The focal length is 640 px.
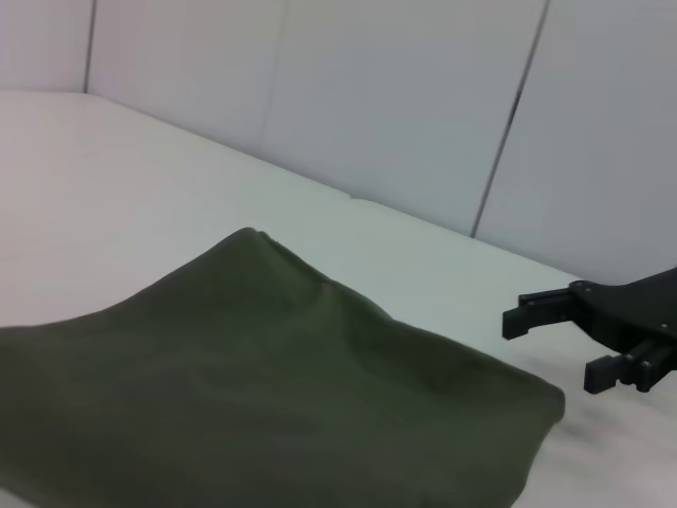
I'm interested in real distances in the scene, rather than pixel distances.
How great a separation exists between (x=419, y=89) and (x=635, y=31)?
0.882 ft

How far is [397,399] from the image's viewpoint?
41.0 cm

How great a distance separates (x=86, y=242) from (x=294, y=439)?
0.987 ft

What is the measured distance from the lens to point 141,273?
517mm

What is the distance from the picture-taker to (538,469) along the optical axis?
38.5 cm

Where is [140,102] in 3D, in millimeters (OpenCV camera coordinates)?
(-335, -274, 1137)

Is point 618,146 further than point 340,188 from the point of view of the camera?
No

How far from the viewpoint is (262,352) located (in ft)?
1.379

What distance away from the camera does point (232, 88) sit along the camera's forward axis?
3.417ft

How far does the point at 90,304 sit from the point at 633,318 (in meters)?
0.365

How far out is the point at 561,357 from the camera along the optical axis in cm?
55.8

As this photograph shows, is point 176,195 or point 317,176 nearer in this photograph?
point 176,195

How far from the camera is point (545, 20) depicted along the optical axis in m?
0.790

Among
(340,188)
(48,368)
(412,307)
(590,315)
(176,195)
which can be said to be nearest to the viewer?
(48,368)

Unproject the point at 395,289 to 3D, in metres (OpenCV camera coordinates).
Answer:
(0.062, 0.030, 0.622)

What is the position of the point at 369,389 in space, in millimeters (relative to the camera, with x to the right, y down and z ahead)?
(24, 84, 411)

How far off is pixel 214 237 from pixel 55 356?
0.289 metres

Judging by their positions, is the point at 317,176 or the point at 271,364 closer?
the point at 271,364

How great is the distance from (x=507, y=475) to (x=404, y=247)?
431 mm

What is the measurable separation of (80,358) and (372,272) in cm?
34.4

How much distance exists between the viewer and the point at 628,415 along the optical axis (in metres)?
0.482

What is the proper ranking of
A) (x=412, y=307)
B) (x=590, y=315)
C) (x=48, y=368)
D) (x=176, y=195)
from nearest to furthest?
(x=48, y=368)
(x=590, y=315)
(x=412, y=307)
(x=176, y=195)

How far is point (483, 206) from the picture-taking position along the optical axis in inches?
34.23
